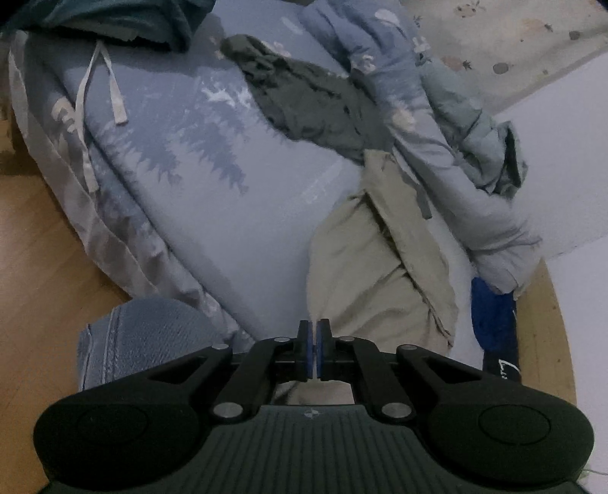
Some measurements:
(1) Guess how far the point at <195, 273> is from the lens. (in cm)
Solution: 25.2 centimetres.
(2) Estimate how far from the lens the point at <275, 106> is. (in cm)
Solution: 39.5 centimetres.
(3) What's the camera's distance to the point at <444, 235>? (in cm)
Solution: 91.8 centimetres.
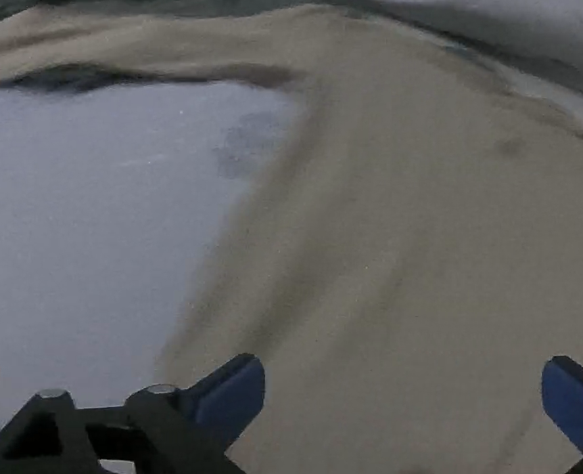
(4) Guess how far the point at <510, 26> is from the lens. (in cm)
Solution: 67.6 centimetres.
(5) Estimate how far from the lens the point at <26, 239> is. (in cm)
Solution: 23.4 centimetres.
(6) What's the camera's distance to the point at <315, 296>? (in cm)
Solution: 25.5 centimetres.
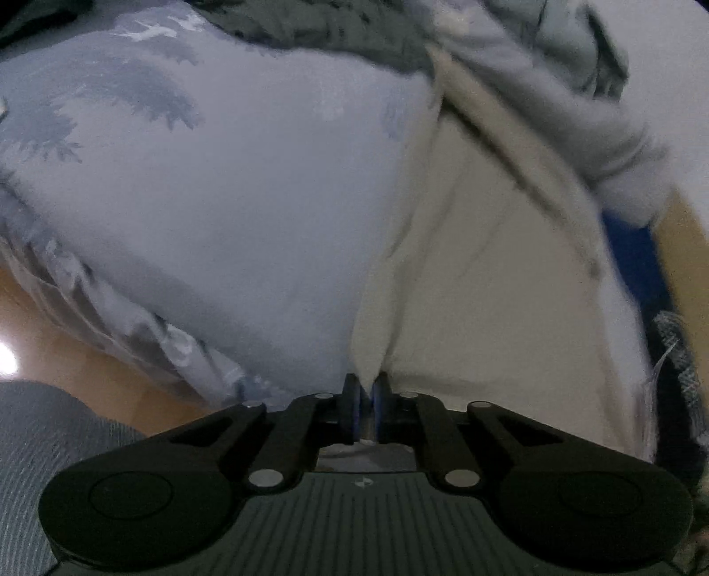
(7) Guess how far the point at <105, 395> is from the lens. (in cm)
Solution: 41.2 centimetres.
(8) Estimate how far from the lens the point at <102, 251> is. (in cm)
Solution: 13.7 centimetres.
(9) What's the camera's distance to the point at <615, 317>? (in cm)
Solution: 54.9 centimetres.
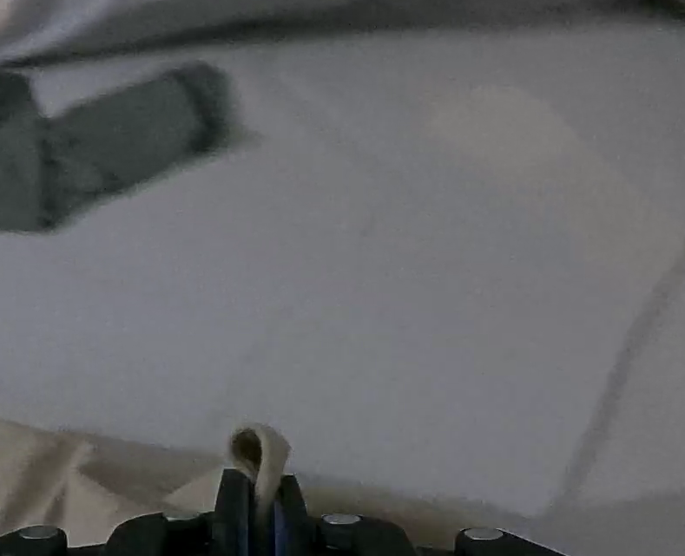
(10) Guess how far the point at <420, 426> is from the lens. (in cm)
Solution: 33.3 centimetres.
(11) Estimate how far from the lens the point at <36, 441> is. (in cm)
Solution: 31.6 centimetres.
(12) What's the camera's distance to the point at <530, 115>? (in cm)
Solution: 49.7 centimetres.
